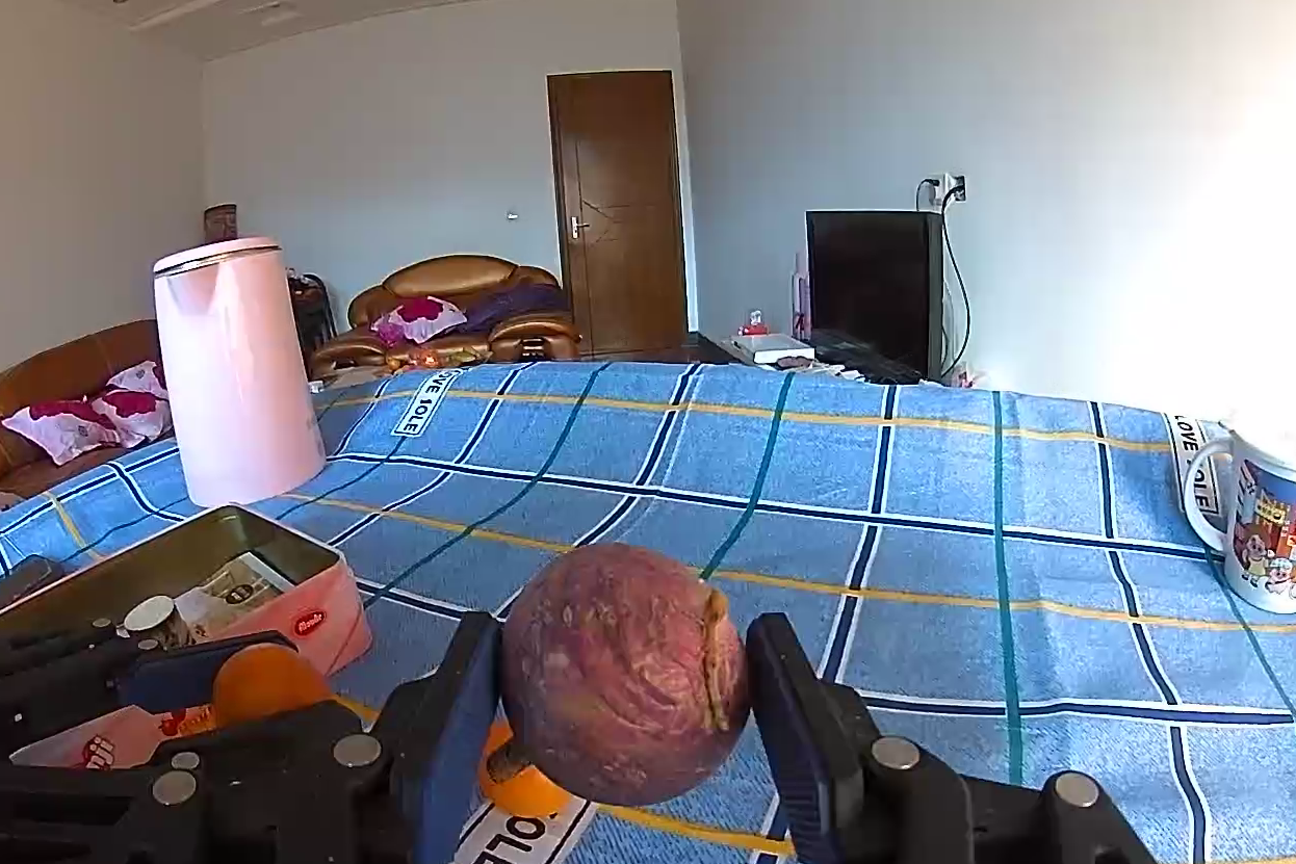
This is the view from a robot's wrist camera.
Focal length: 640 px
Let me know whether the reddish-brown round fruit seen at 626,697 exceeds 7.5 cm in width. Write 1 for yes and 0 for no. 0
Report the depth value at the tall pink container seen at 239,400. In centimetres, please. 45.2 cm.
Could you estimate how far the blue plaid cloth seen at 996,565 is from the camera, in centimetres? 30.2 cm.
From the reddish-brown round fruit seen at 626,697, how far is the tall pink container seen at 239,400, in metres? 0.481 m.
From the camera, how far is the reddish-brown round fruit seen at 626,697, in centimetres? 9.4 cm.
